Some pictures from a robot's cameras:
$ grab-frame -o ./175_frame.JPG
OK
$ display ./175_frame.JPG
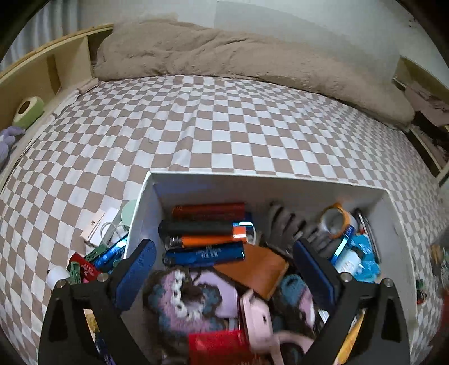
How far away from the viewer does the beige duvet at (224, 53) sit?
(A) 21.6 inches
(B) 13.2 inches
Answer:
(A) 21.6 inches
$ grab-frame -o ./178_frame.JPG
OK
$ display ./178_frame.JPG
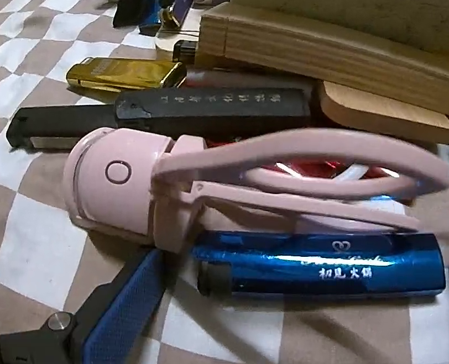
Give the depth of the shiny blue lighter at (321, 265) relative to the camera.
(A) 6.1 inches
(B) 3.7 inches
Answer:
(B) 3.7 inches
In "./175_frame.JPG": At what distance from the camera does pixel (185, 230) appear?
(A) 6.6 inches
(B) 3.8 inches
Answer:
(A) 6.6 inches
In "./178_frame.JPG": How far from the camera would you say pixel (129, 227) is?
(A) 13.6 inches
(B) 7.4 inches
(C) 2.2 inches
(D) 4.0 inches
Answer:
(D) 4.0 inches
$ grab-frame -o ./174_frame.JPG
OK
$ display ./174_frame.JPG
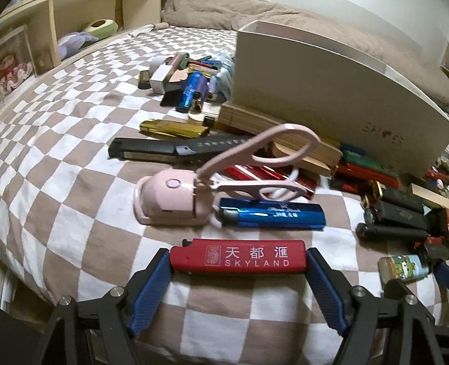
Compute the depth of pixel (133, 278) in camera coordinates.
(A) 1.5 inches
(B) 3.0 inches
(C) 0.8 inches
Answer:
(B) 3.0 inches
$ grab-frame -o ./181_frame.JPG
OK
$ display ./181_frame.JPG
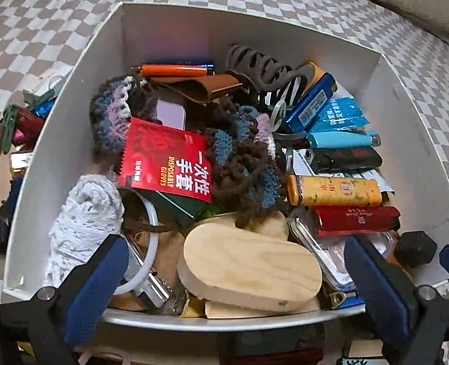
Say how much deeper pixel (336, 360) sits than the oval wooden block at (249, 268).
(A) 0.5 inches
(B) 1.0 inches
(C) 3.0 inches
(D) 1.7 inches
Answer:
(D) 1.7 inches
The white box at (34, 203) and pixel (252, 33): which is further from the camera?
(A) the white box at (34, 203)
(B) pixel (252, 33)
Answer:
(B) pixel (252, 33)
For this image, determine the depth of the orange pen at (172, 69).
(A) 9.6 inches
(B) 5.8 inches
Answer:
(A) 9.6 inches
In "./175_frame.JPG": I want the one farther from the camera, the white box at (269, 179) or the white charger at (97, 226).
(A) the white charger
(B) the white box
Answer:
(A) the white charger
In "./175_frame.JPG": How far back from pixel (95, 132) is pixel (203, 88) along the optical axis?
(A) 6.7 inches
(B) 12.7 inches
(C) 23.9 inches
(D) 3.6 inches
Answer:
(A) 6.7 inches
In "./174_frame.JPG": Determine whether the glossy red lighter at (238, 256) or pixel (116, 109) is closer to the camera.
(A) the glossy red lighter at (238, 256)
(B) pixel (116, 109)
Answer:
(A) the glossy red lighter at (238, 256)
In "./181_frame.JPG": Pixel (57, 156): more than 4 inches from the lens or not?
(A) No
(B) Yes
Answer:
(B) Yes
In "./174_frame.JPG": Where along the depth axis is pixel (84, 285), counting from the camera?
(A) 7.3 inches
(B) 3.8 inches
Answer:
(B) 3.8 inches
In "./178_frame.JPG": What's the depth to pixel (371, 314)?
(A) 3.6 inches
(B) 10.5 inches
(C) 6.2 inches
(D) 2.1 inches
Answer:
(A) 3.6 inches
